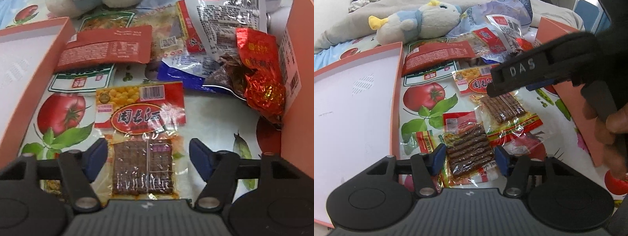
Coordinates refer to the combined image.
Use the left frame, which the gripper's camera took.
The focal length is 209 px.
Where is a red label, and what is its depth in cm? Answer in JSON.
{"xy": [139, 112], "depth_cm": 20.9}
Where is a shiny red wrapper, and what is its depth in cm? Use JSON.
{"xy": [262, 76], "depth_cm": 17.0}
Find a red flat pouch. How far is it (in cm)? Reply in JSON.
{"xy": [108, 45], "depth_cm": 24.9}
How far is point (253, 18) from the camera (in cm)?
21.1
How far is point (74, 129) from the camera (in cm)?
22.2
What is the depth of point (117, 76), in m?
0.262
